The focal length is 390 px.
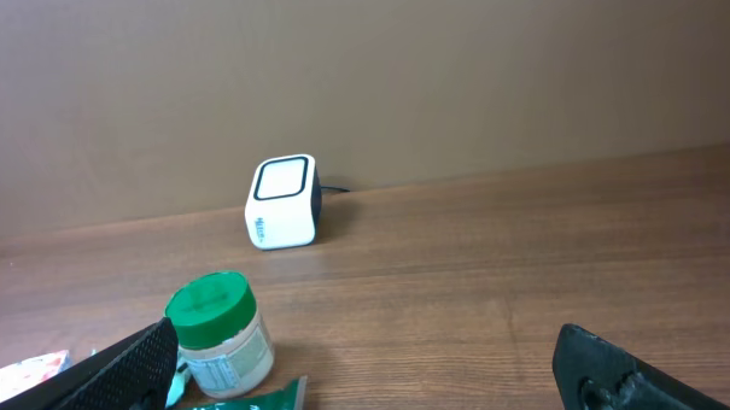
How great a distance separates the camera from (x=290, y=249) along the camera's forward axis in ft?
1.69

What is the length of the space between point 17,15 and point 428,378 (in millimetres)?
738

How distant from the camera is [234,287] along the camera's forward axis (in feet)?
1.00

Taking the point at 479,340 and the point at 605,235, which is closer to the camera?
the point at 479,340

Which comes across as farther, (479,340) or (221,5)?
(221,5)

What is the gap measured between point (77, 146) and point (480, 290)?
682 millimetres

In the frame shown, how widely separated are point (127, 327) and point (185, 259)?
5.07 inches

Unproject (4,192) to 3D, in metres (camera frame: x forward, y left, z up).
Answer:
(0.711, 0.660, 0.023)

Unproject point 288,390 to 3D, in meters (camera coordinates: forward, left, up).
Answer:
(0.294, 0.057, -0.138)

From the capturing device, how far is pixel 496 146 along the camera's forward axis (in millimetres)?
589

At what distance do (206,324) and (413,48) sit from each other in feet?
1.43

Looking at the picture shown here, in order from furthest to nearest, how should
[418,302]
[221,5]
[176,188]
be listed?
[176,188]
[221,5]
[418,302]

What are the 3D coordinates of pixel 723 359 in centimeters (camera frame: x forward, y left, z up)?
(27.0, -24.8, -10.7)

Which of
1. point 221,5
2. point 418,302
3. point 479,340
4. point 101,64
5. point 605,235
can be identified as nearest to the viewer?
point 479,340

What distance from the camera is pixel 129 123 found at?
626 millimetres

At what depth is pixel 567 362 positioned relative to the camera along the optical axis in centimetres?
8.9

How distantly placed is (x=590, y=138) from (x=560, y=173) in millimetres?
70

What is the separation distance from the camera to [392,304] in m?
0.38

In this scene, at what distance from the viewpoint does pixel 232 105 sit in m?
0.60

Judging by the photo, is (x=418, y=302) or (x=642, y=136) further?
(x=642, y=136)

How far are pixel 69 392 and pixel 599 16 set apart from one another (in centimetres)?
62.1

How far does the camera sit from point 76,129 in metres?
0.64

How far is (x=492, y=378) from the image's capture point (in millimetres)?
291
